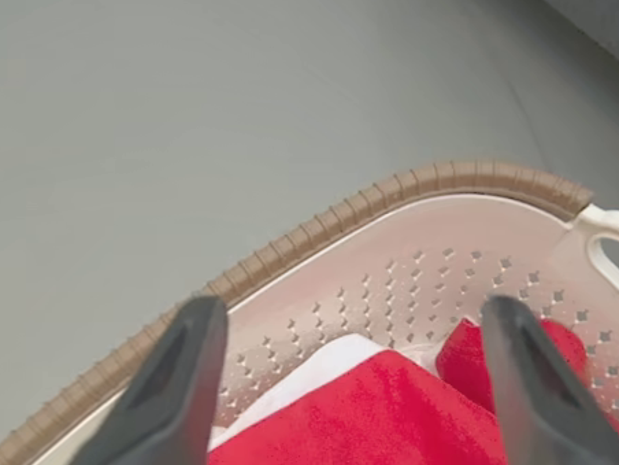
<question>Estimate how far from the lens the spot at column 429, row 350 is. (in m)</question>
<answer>0.327 meters</answer>
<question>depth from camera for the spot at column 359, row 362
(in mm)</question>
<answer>304 millimeters</answer>
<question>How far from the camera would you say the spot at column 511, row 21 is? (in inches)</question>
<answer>19.6 inches</answer>
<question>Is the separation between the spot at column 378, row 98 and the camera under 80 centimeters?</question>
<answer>yes</answer>
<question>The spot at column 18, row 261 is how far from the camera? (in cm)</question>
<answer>43.7 centimeters</answer>
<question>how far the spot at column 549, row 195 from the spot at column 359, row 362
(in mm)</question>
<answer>116 millimeters</answer>
